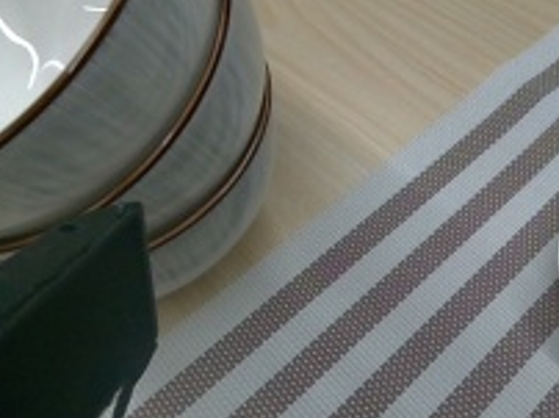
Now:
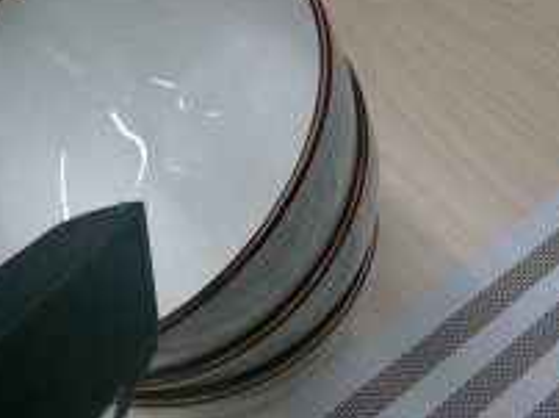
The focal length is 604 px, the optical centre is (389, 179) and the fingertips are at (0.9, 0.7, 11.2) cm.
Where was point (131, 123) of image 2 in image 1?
[11, 23]
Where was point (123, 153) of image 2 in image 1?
[10, 58]
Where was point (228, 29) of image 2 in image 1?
out of view
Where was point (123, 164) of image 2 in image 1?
[12, 69]
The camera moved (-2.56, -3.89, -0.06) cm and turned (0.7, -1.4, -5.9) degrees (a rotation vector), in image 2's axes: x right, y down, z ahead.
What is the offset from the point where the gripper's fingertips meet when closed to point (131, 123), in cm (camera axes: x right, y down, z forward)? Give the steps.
Same point in image 1: (11, 23)
Lens distortion: small
Without the rotation = (11, 23) rotated by (-0.7, 1.4, 5.9) degrees = (50, -4)
Parallax in y = -4 - 123 = -127 px
Pixels from centre = -4 - 179 = -183 px
Depth = (focal length * move down - pixels from centre * move ahead) / parallax = (604 * (-3.89) - (-183) * (-0.06)) / (-127) = (-2349.56 - 10.98) / (-127) = -2360.54 / (-127) = 18.6 cm
Right of the camera = (x - centre x) * depth / focal length = (131 - 389) * 18.6 / 604 = -7.9 cm
Down from the camera = (y - centre y) * depth / focal length = (123 - 179) * 18.6 / 604 = -1.7 cm
From the fingertips = (right, down, depth) - fingertips = (-7.9, -1.7, 18.6) - (0.9, 0.7, 11.2) = (-8.8, -2.4, 7.4) cm
Between the fingers? no
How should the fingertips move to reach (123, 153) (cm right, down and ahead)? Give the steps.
Same point in image 1: (10, 58)
Lens distortion: small
Without the rotation = (10, 58) rotated by (-0.7, 1.4, 5.9) degrees = (45, 30)
Parallax in y = 30 - 153 = -123 px
Pixels from centre = 30 - 179 = -149 px
Depth = (focal length * move down - pixels from centre * move ahead) / parallax = (604 * (-3.89) - (-149) * (-0.06)) / (-123) = (-2349.56 - 8.94) / (-123) = -2358.5 / (-123) = 19.2 cm
Right of the camera = (x - centre x) * depth / focal length = (123 - 389) * 19.2 / 604 = -8.5 cm
Down from the camera = (y - centre y) * depth / focal length = (153 - 179) * 19.2 / 604 = -0.8 cm
From the fingertips = (right, down, depth) - fingertips = (-8.5, -0.8, 19.2) - (0.9, 0.7, 11.2) = (-9.4, -1.5, 8.0) cm
Between the fingers? no
